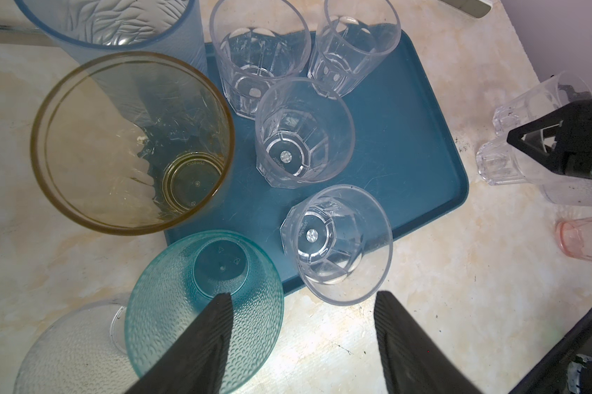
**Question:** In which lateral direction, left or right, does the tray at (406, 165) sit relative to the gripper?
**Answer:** right

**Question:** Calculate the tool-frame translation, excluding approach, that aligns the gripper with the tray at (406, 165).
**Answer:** 0.146 m to the right / 0.047 m down

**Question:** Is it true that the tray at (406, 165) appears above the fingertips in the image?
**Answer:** yes

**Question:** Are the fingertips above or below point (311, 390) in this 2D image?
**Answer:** above

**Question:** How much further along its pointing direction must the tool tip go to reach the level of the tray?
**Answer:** about 0.233 m

